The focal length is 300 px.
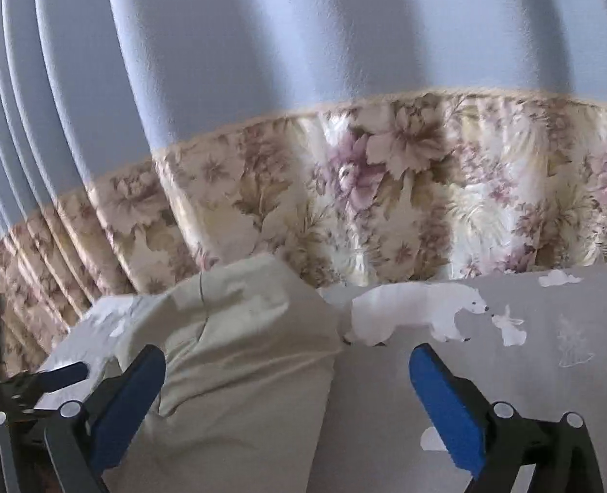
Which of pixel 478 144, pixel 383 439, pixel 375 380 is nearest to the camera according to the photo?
pixel 383 439

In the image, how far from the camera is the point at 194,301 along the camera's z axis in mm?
254

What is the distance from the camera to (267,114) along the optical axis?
419 millimetres

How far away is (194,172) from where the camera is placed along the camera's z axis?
1.307ft

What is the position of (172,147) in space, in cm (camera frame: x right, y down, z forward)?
(-18.0, -14.2, 37.5)

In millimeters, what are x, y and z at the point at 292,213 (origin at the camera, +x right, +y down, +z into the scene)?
(-19, -58, 520)

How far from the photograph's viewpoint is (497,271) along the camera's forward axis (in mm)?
432

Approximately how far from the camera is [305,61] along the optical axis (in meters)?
0.346

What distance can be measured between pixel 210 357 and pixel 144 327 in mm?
69

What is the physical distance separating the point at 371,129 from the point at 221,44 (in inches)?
9.49

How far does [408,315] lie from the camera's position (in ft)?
1.136

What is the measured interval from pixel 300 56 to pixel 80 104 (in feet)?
1.268

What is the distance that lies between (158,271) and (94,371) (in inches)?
10.02

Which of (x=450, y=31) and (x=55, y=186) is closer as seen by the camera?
(x=450, y=31)

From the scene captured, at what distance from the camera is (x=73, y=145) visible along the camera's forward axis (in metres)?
0.400

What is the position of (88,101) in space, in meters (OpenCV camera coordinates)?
(-0.370, -0.265, 0.380)

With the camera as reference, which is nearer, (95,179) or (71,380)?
(71,380)

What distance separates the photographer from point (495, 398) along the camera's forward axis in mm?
217

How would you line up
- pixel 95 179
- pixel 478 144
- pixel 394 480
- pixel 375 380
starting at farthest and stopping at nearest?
pixel 95 179 > pixel 478 144 > pixel 375 380 > pixel 394 480

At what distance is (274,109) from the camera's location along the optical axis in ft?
1.361

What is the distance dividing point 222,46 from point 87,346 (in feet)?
1.817

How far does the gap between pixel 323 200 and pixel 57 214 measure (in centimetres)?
59.4
